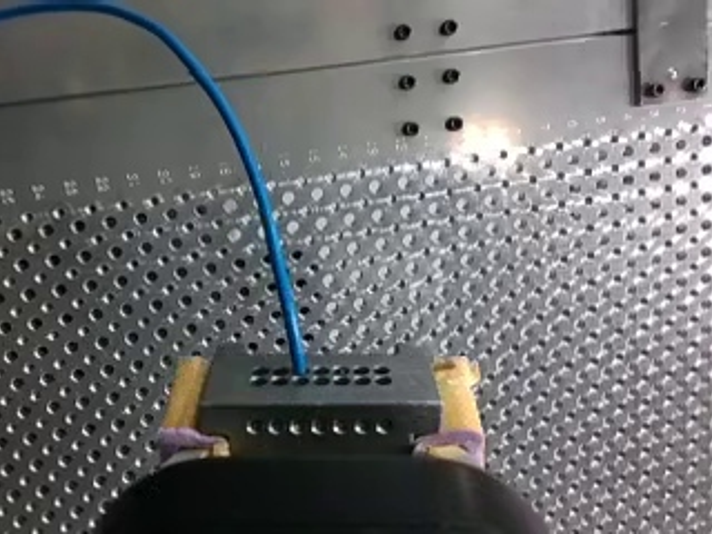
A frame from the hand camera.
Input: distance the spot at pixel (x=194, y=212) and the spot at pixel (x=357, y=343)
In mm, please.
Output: 144 mm
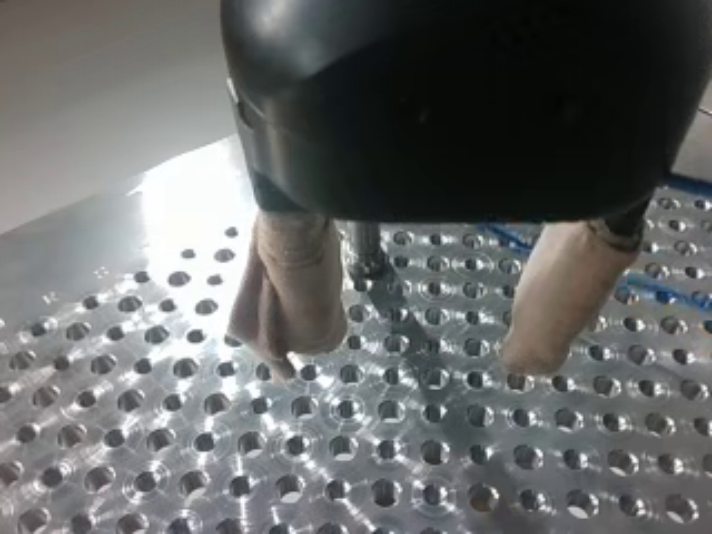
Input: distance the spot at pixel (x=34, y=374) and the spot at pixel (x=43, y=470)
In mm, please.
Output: 38 mm
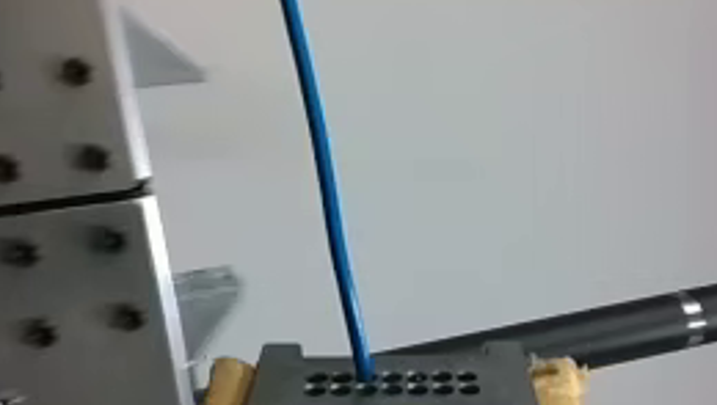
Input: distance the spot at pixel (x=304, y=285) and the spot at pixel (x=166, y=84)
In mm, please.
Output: 100 mm
